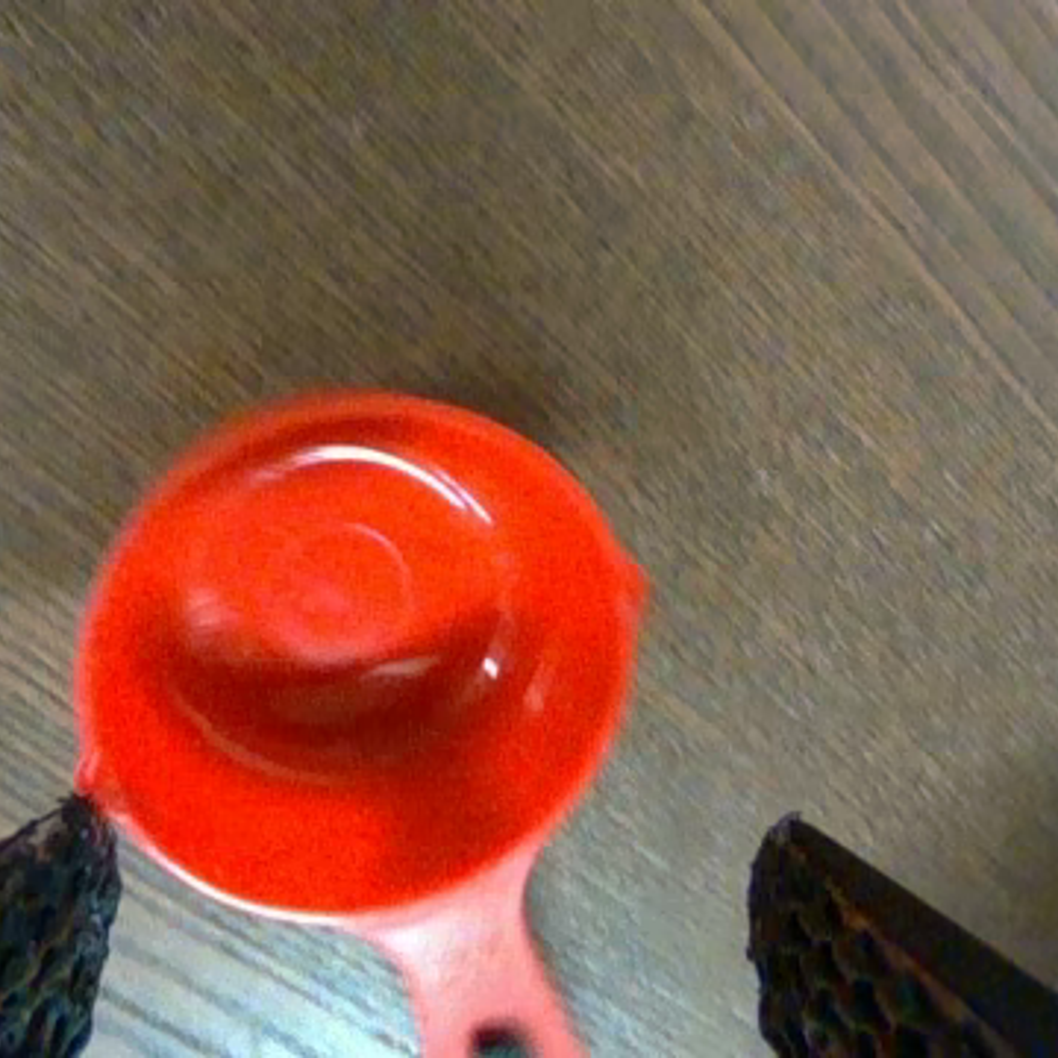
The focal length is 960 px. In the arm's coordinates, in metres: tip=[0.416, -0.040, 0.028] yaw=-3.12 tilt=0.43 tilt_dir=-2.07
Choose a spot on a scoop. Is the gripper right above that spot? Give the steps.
Scoop: at (354, 650)
Where the gripper would land: (390, 767)
Gap right in the image ≈ -0.005 m
Gap up in the image ≈ 0.015 m
Image right, in the arm's axes = (cos(yaw), sin(yaw)) = (cos(-3.12), sin(-3.12)) = (-1.000, -0.022)
Image up, in the arm's axes = (-sin(yaw), cos(yaw)) = (0.022, -1.000)
Move = gap right * image right + gap up * image up = -0.005 * (-1.000, -0.022) + 0.015 * (0.022, -1.000) = (0.005, -0.015) m
Goal = tip + move = (0.416, -0.040) + (0.005, -0.015) = (0.421, -0.055) m
Distance to move = sqrt(0.005^2 + (-0.015)^2) = 0.016 m
Lined up (within 0.02 m)? 0.016 < 0.02, so yes
